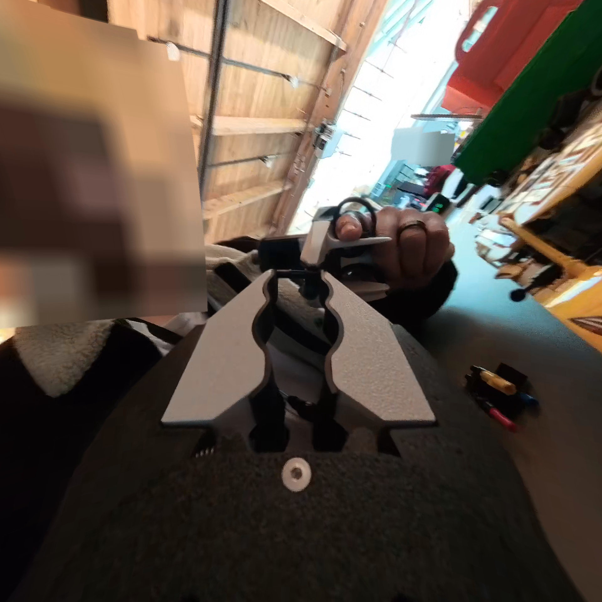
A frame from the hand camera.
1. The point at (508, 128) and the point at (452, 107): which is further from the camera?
the point at (452, 107)
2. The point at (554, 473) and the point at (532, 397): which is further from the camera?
the point at (532, 397)
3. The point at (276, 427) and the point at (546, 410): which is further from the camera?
the point at (276, 427)
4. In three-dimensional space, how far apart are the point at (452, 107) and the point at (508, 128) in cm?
83.9 cm
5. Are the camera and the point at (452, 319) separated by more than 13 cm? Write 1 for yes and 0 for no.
1
